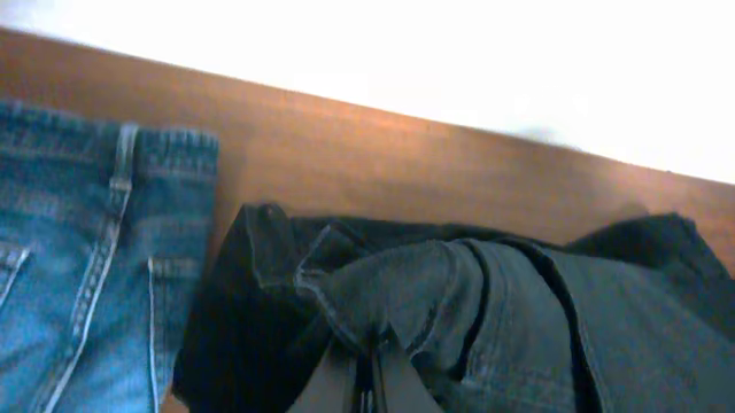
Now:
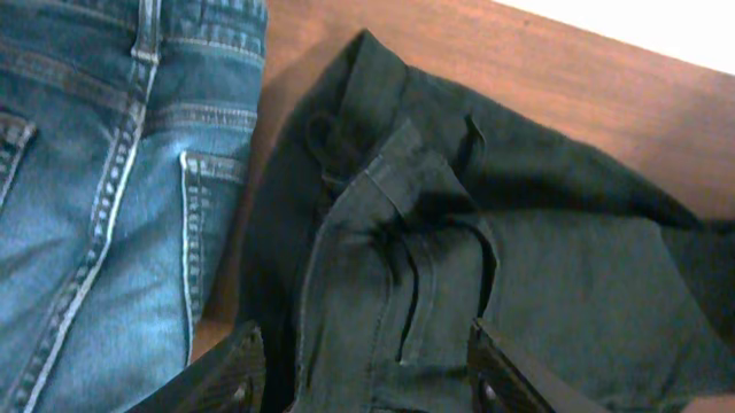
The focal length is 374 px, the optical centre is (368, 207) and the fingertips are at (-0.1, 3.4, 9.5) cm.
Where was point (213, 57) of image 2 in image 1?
[175, 182]
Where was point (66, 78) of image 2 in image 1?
[57, 210]
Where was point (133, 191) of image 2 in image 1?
[108, 294]
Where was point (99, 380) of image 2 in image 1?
out of view
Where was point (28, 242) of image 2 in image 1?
[15, 347]
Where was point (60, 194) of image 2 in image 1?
[46, 303]
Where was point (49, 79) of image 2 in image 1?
[44, 212]
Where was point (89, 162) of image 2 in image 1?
[72, 274]
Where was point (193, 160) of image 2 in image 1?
[159, 263]
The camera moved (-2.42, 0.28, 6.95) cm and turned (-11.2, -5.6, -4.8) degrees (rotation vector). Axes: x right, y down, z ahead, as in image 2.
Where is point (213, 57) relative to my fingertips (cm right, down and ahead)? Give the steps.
In image 1: (175, 182)
Lens distortion: small
Corrected for the turn = (175, 182) rotated by (11.2, 5.6, 4.8) degrees = (219, 95)
Parallax in y = 95 - 57 = 38 px
Pixels from centre = 95 - 207 = -112 px
Depth = (focal length · move down - pixels from centre · move ahead) / parallax = (374 · 0.28 - (-112) · 6.95) / 38 = (104.72 - (-778.4)) / 38 = 883.12 / 38 = 23.2 cm
Right of the camera = (x - centre x) · depth / focal length = (213 - 368) · 23.2 / 374 = -9.6 cm
Down from the camera = (y - centre y) · depth / focal length = (57 - 207) · 23.2 / 374 = -9.3 cm
From the fingertips = (right, down, depth) - fingertips = (-9.6, -9.3, 23.2) - (-0.1, 3.4, 9.5) = (-9.5, -12.7, 13.7) cm
Between the fingers? no
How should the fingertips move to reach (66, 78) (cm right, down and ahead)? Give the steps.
In image 1: (57, 210)
Lens distortion: small
Corrected for the turn = (57, 210) rotated by (11.2, 5.6, 4.8) degrees = (112, 115)
Parallax in x = 112 - 66 = 46 px
Pixels from centre = 112 - 368 = -256 px
Depth = (focal length · move right - pixels from centre · move ahead) / parallax = (374 · (-2.42) - (-256) · 6.95) / 46 = (-905.08 - (-1779.2)) / 46 = 874.12 / 46 = 19.0 cm
Right of the camera ≈ -15.6 cm
Down from the camera ≈ -6.7 cm
From the fingertips = (right, down, depth) - fingertips = (-15.6, -6.7, 19.0) - (-0.1, 3.4, 9.5) = (-15.5, -10.1, 9.5) cm
Between the fingers? no
